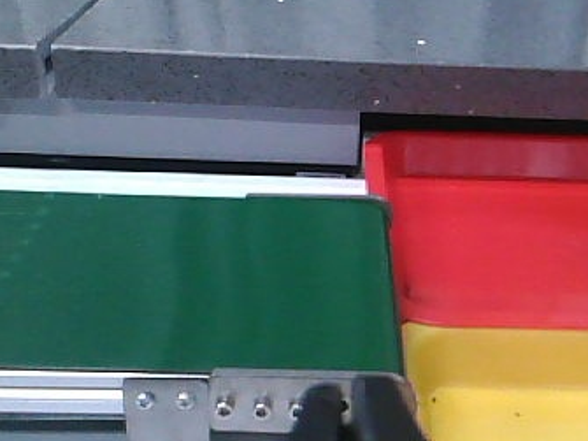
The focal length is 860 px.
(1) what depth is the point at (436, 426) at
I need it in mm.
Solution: Around 410 millimetres.
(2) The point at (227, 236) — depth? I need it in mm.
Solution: Around 431 millimetres.
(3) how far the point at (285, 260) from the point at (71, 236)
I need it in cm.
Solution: Around 10.6 centimetres.
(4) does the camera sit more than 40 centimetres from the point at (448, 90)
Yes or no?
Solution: Yes.
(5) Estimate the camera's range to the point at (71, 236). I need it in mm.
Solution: Around 429 millimetres.
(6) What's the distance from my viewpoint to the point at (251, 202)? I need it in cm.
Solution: Around 46.3 centimetres.
